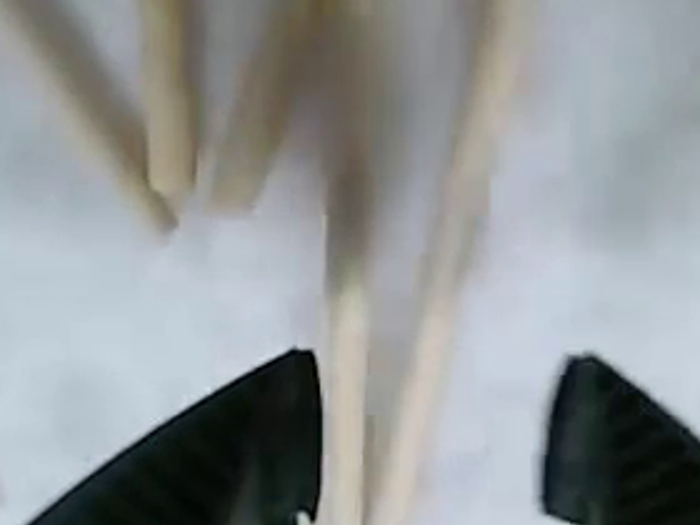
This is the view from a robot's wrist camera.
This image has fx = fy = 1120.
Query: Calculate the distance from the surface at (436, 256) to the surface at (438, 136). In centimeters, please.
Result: 1.6 cm
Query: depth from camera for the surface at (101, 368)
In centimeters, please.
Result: 14.6 cm
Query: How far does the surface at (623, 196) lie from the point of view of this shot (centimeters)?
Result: 13.3 cm
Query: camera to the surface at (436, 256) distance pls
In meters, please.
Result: 0.137 m
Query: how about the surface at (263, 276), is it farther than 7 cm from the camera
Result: yes
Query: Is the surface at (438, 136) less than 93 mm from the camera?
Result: no
